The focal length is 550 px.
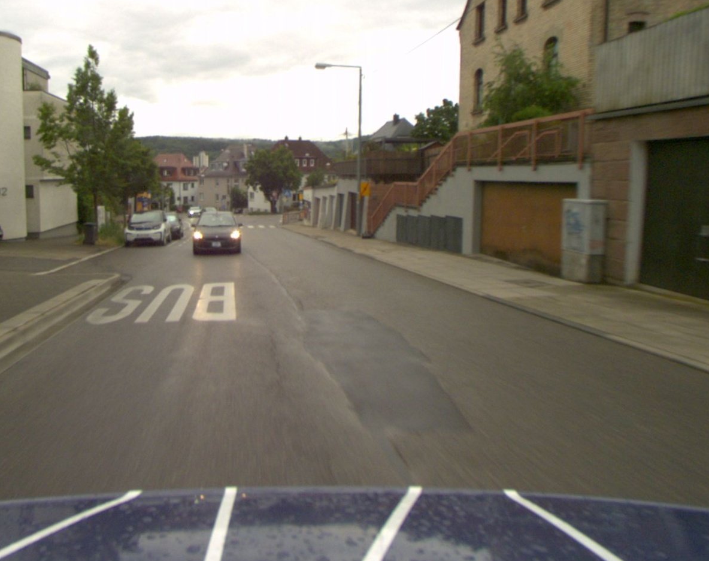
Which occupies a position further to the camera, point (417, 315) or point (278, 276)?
point (278, 276)

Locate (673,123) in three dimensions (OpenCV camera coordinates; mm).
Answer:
(4589, -2413, 9222)

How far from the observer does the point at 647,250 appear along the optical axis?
1033cm

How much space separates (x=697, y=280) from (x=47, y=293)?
34.8ft

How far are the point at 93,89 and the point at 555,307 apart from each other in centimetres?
1826

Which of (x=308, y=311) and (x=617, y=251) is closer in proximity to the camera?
(x=308, y=311)

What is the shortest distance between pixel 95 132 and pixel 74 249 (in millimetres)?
4897

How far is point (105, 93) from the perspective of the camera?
20992 mm

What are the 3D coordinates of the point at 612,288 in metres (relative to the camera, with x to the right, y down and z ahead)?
(4.27, 0.05, 10.87)

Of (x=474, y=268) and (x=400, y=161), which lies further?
(x=400, y=161)

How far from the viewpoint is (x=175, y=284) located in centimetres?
1176

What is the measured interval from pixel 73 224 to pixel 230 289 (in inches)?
870

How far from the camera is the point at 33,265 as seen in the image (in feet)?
47.1

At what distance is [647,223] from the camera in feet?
33.8

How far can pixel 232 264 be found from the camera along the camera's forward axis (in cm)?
1562

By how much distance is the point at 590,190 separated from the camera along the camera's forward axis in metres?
11.2

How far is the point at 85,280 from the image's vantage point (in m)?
11.6

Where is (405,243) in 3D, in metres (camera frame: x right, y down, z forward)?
(1.69, -1.49, 22.14)

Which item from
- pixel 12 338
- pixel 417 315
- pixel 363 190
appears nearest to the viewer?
pixel 12 338

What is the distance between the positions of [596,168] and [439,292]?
3537 millimetres

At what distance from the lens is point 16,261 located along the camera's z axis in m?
14.7

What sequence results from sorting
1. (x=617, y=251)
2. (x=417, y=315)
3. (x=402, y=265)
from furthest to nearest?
(x=402, y=265) > (x=617, y=251) > (x=417, y=315)

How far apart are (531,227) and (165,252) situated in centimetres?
1245
